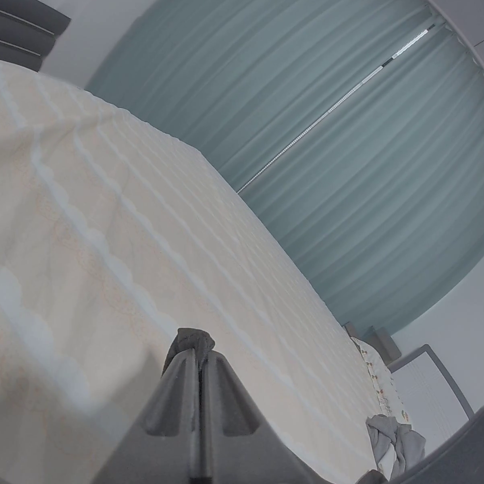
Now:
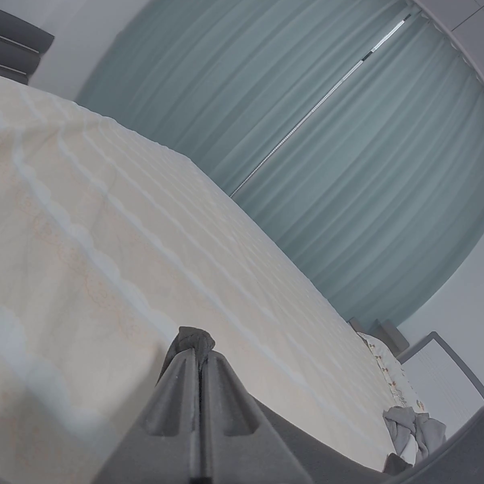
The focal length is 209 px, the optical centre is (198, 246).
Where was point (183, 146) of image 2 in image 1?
[193, 138]
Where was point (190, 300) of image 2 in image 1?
[192, 302]
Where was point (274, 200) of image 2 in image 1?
[280, 199]
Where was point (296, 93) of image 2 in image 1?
[311, 94]
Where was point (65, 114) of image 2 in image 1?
[80, 107]
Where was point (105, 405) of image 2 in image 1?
[118, 396]
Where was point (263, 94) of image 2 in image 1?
[278, 93]
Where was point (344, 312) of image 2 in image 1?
[339, 316]
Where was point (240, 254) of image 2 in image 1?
[242, 256]
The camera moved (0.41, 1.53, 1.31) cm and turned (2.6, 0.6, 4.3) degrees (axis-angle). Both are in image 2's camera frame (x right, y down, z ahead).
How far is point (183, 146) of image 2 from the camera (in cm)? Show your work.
In image 1: (193, 138)
Lens distortion: too large to triangulate
Depth ≈ 133.3 cm
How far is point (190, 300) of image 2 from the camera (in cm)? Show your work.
In image 1: (192, 302)
Lens distortion: small
Without the rotation = (192, 302) rotated by (-2.6, -0.6, -4.3) degrees = (194, 313)
Disparity in y = 313 − 300 = 13 px
Pixels from centre = 313 − 246 = 67 px
Depth = (focal length × move down − pixels from centre × move ahead) / disparity = (209 × 1.53 − 67 × 1.31) / 13 = (319.77 − 87.77) / 13 = 232 / 13 = 17.8 cm
